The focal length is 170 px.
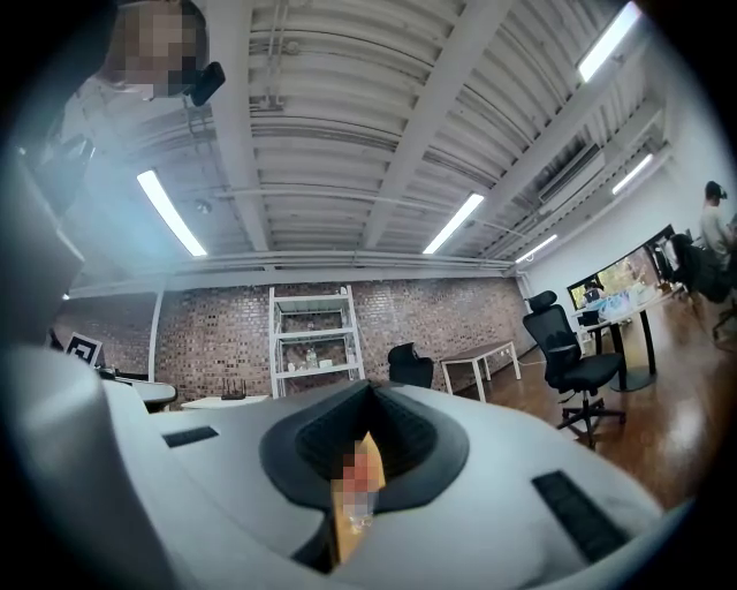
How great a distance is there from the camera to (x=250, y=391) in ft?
6.097

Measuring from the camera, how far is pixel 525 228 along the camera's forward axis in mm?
2839

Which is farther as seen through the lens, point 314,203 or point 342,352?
point 342,352

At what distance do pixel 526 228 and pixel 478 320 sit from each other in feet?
7.447

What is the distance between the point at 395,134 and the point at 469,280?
3521 millimetres

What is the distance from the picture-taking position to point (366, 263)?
281.9 cm

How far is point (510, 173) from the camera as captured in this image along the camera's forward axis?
1753 millimetres

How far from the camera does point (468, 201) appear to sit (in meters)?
1.588

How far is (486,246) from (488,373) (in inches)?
114.54

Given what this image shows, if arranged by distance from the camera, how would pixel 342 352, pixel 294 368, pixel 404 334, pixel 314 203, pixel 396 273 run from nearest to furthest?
pixel 294 368
pixel 314 203
pixel 342 352
pixel 404 334
pixel 396 273

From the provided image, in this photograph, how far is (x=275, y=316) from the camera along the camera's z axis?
2.283 m

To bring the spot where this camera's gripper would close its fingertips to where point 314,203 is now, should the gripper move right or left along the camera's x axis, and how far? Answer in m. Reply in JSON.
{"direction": "left", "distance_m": 0.708}

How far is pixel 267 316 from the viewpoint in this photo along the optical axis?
91.61 inches

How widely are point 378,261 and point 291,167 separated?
5.933ft

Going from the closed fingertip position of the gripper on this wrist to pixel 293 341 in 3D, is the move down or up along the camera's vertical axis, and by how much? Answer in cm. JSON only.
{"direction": "down", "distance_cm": 62.8}

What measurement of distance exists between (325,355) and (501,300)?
14.701ft

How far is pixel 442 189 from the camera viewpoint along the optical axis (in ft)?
6.905

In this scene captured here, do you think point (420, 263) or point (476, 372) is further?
point (420, 263)

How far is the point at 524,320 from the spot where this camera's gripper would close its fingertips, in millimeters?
1715

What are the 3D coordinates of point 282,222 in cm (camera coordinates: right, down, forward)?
(-124.1, -98.1, 219.8)

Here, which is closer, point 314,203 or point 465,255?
point 314,203

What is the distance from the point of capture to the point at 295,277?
2.675 m

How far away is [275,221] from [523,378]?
15.160 feet

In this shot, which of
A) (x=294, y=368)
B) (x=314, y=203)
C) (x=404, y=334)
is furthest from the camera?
(x=404, y=334)

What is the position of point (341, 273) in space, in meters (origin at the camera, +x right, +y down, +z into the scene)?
(-0.507, -0.328, 2.934)

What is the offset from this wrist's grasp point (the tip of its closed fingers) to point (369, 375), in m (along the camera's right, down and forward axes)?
(-0.023, 1.150, 2.299)

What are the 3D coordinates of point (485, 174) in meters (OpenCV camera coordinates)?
(1.569, -1.626, 1.867)
